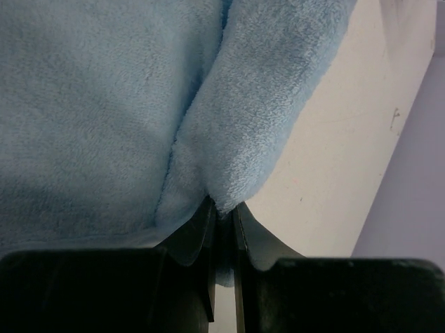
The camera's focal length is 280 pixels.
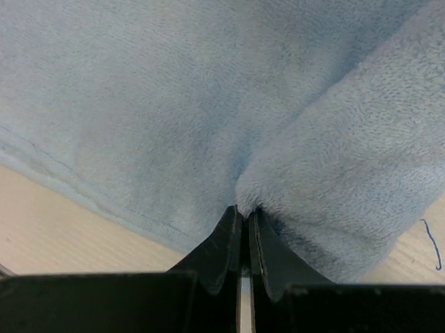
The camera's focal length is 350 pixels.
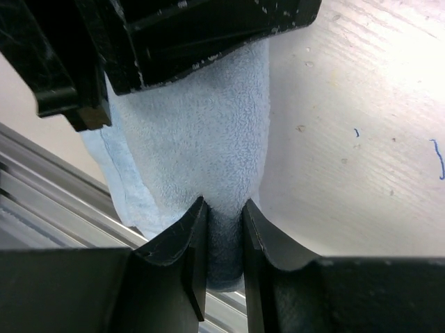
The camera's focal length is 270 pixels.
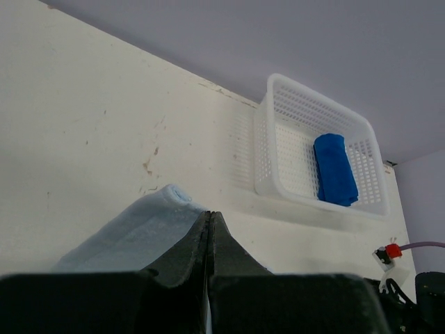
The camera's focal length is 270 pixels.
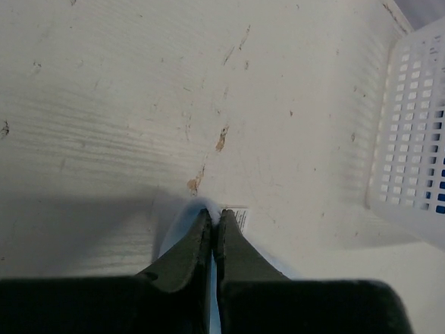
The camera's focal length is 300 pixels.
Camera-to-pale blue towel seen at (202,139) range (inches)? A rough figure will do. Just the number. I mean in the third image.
5
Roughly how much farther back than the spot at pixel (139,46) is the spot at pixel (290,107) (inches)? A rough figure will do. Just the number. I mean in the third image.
3
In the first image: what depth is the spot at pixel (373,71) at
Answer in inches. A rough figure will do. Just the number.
15
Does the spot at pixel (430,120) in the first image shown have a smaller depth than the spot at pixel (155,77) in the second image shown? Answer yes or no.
No.
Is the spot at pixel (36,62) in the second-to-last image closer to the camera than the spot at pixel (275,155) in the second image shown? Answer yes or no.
No.
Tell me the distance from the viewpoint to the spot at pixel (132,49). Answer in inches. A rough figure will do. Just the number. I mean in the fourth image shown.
20
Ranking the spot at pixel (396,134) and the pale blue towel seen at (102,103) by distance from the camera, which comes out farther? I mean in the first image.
spot at pixel (396,134)
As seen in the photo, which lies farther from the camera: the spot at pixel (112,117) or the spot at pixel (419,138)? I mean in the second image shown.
spot at pixel (112,117)
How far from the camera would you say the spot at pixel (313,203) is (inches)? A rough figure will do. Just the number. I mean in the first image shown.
14
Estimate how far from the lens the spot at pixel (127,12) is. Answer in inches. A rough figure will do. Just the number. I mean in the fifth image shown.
6
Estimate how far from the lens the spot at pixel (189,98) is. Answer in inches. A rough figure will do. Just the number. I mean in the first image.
7
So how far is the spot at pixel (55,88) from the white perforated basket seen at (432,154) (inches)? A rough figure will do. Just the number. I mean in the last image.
11
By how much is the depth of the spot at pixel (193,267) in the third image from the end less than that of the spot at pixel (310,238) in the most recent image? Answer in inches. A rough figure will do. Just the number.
7
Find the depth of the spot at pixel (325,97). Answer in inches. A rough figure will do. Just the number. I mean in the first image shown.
12
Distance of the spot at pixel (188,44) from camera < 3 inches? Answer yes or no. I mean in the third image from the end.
No.
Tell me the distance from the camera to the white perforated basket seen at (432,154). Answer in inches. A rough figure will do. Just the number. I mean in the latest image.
10
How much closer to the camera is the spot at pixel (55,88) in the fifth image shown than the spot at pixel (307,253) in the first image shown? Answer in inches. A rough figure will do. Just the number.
10
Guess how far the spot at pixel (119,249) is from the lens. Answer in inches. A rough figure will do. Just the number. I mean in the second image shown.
7
